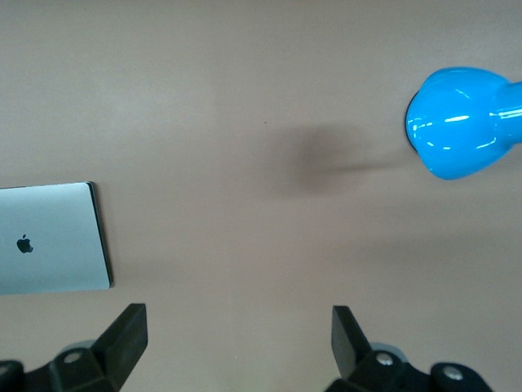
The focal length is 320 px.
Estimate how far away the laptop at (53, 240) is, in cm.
63.7
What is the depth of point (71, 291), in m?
0.621
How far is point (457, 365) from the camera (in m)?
0.097
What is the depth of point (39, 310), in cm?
63.3
